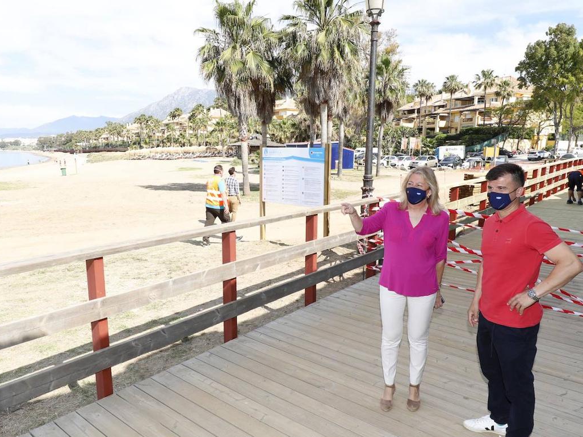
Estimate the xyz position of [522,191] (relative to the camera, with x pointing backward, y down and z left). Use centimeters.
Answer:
(-247, -16, -135)

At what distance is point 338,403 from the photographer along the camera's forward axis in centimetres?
333

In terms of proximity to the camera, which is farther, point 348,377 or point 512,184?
point 348,377

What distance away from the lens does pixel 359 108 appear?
38.0m

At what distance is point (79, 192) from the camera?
81.8 ft

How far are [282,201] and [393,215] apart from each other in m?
6.11

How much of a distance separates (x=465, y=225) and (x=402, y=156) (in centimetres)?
4451

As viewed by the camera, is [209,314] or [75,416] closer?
[75,416]

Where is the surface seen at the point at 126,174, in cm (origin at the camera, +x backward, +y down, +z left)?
(-4061, -413, 1545)

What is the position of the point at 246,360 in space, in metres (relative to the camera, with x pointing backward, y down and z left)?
(-4.00, 1.32, 0.42)

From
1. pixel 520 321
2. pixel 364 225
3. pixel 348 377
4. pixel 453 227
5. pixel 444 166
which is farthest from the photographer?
pixel 444 166

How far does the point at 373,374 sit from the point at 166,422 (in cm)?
173

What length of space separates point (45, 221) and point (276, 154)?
10909 millimetres

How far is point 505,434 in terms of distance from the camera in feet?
9.36

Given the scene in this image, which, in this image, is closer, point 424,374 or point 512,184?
point 512,184

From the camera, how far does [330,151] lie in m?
8.09

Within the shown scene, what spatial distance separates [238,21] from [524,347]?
67.5 ft

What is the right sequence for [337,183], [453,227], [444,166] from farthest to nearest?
[444,166], [337,183], [453,227]

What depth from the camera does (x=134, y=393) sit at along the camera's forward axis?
349cm

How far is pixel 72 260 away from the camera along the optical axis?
9.46 feet

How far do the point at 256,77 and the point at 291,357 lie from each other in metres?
18.4

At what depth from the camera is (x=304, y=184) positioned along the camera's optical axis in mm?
8504

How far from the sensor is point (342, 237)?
5505mm
